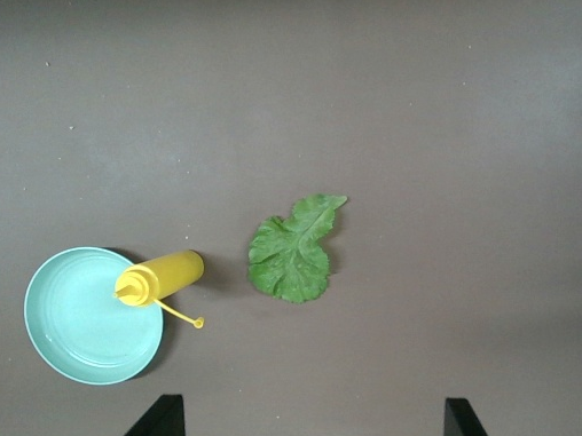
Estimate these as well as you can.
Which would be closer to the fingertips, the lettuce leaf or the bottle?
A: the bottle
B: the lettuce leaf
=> A: the bottle
